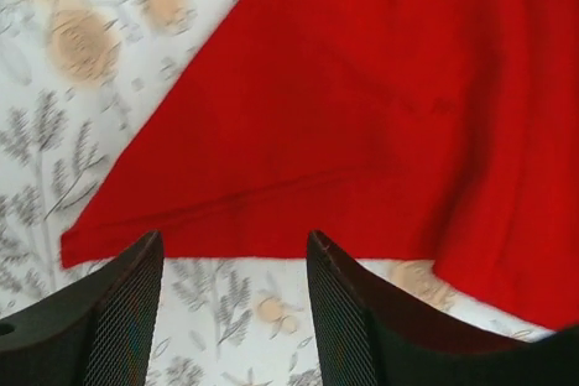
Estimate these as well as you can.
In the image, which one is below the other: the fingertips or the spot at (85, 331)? the spot at (85, 331)
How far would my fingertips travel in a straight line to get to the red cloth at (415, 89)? 9.2 cm
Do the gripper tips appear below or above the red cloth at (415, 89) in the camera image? below
